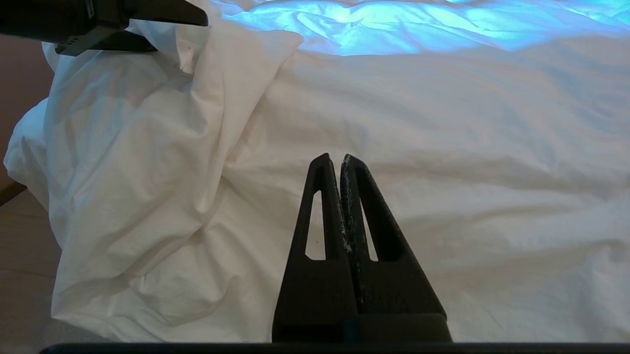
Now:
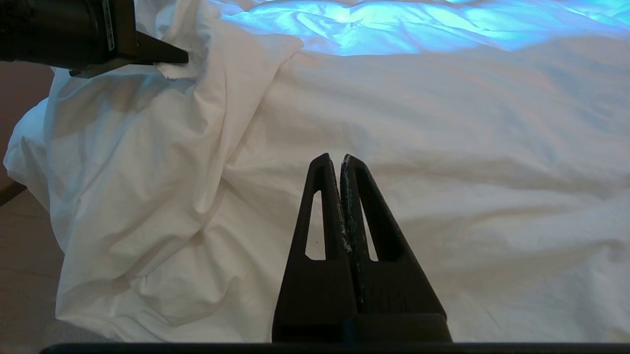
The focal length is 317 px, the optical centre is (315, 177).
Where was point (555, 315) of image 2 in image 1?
[556, 315]
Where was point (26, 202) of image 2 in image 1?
[26, 202]
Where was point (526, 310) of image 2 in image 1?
[527, 310]
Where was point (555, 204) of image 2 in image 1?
[556, 203]
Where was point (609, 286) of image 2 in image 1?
[610, 286]
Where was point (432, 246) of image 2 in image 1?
[433, 246]
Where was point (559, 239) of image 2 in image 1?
[560, 238]
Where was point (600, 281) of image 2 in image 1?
[601, 281]
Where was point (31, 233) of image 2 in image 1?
[29, 233]
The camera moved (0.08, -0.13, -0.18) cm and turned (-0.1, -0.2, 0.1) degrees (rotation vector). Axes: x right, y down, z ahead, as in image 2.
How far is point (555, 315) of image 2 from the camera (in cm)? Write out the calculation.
Same point in image 1: (556, 315)
Lens distortion: small
Corrected for the turn = (556, 315) rotated by (0.1, 0.2, -0.1) degrees = (558, 314)
Parallax in x = 558 − 555 = 3 px, too small to triangulate
Depth ≈ 26.3 cm
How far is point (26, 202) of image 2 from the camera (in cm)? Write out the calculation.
Same point in image 1: (26, 202)
Lens distortion: small
Corrected for the turn = (26, 202) rotated by (0.1, 0.2, -0.1) degrees = (28, 202)
Parallax in x = 28 − 26 = 2 px, too small to triangulate
Depth ≈ 111.9 cm
